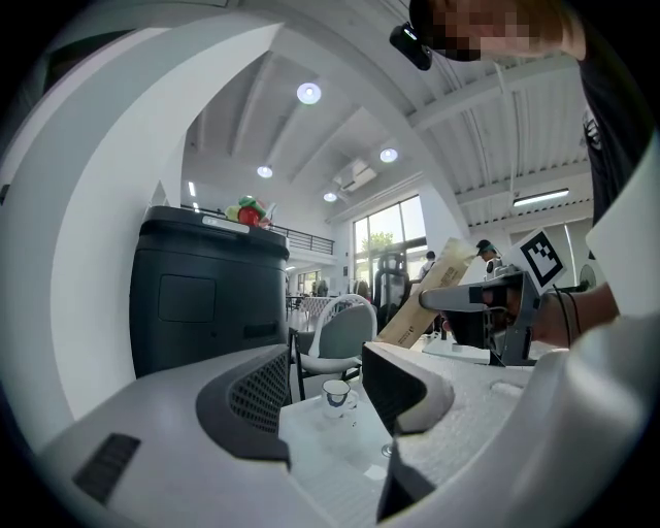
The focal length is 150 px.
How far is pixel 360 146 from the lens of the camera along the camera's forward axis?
4.43 metres

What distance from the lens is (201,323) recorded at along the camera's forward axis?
1.112 feet

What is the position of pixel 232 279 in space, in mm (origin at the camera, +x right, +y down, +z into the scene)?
(-287, 45, 419)

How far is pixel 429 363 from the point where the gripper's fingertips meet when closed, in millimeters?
63

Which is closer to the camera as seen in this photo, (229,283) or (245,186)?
(229,283)

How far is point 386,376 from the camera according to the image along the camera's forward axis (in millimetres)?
78

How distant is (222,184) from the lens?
460.4 cm

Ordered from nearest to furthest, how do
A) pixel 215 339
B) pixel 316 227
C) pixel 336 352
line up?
pixel 215 339, pixel 336 352, pixel 316 227

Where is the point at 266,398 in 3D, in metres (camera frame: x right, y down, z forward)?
(-0.039, 0.083, 0.075)

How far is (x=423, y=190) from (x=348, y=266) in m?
4.23

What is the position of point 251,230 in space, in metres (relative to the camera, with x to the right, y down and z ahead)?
(-0.226, -0.100, 0.419)

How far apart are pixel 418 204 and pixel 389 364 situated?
6133 mm

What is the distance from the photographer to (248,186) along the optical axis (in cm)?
509.7

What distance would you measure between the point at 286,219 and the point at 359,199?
10.259 feet

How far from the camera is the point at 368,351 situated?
9.8 centimetres

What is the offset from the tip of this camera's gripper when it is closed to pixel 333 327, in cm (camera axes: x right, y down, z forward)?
(1.1, 23.3, 57.3)

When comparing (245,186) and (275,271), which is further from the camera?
(245,186)

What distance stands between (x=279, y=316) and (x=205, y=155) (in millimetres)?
6691

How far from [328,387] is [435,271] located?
1.303 ft

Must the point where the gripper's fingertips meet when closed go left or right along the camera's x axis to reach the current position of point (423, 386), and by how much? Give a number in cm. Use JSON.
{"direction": "right", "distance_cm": 3.3}

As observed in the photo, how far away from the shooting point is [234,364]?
67 mm

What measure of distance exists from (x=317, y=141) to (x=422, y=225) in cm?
449.6

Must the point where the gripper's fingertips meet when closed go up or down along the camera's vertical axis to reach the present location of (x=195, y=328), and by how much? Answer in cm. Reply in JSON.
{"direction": "down", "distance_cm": 11.8}

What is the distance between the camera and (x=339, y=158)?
16.343 ft

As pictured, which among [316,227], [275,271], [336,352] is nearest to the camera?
[275,271]

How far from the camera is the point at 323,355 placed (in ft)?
2.26

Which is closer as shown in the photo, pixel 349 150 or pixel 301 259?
pixel 349 150
